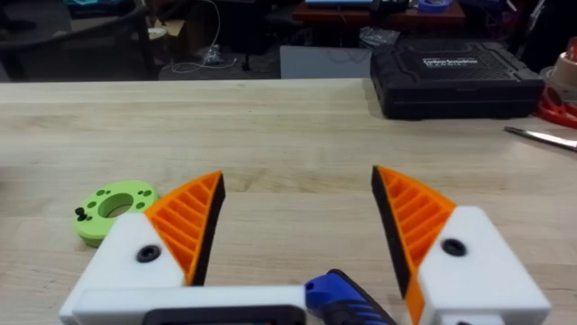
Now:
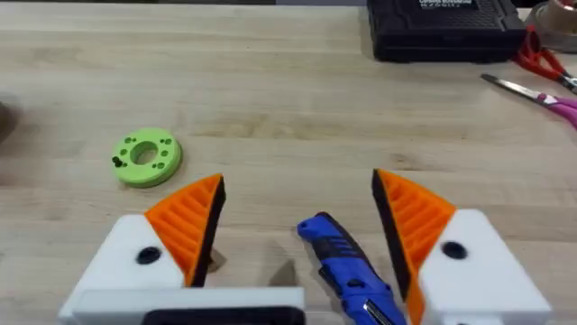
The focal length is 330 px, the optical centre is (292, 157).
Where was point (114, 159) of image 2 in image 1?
[77, 210]
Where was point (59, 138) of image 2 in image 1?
[25, 195]
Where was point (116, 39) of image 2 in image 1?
[116, 107]
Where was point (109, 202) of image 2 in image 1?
[59, 265]
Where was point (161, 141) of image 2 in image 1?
[140, 192]
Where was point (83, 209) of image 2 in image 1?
[22, 275]
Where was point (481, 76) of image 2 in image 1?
[505, 129]
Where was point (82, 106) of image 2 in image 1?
[62, 164]
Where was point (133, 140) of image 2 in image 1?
[107, 192]
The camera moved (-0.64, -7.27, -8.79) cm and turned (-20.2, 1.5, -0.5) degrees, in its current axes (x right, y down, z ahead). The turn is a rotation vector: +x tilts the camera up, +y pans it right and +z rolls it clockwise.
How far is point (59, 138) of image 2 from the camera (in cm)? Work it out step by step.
In image 1: (25, 195)
Lens distortion: small
With the camera's turn undone = (25, 195) rotated by (20.2, -1.5, 0.5) degrees = (4, 74)
Parallax in y = 74 − 138 = -64 px
Pixels from centre = 74 − 157 = -83 px
Depth = (focal length × move down − pixels from centre × move ahead) ÷ parallax = (330 × (-7.27) − (-83) × (-8.79)) ÷ (-64) = (-2399.1 − 729.57) ÷ (-64) = -3128.67 ÷ (-64) = 48.9 cm
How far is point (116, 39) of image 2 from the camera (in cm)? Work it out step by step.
In image 1: (116, 107)
Lens distortion: small
With the camera's turn undone = (116, 107) rotated by (20.2, -1.5, 0.5) degrees = (82, -28)
Parallax in y = -28 − 39 = -67 px
Pixels from centre = -28 − 157 = -185 px
Depth = (focal length × move down − pixels from centre × move ahead) ÷ parallax = (330 × (-7.27) − (-185) × (-8.79)) ÷ (-67) = (-2399.1 − 1626.15) ÷ (-67) = -4025.25 ÷ (-67) = 60.1 cm
